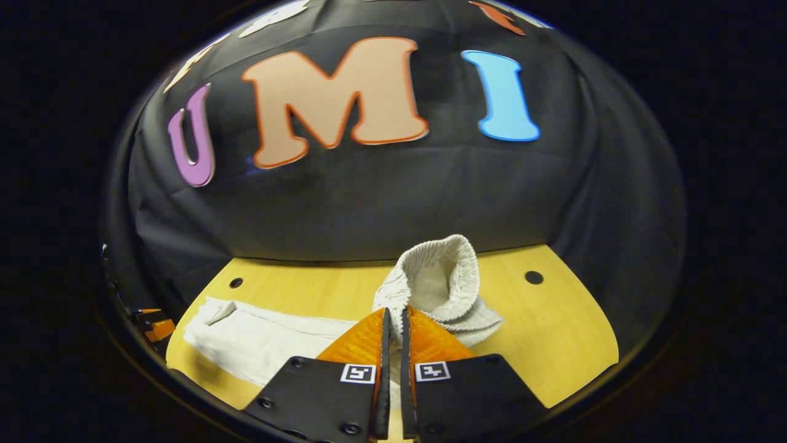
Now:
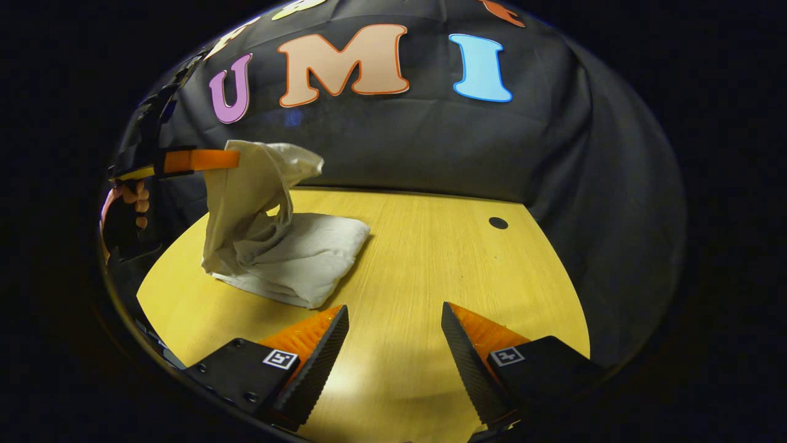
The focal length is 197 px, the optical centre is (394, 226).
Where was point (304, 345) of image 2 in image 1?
on the gripper
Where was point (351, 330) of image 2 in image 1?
hidden
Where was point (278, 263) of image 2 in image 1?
hidden
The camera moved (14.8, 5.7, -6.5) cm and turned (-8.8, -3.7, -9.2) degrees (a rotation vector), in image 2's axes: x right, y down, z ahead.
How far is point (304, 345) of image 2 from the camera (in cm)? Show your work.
Match in image 1: it moves with the camera, so can't triangulate
Depth by eye ≈ 8.0 cm
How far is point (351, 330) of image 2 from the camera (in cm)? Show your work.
Match in image 1: hidden, so can't triangulate
Depth by eye ≈ 24.9 cm
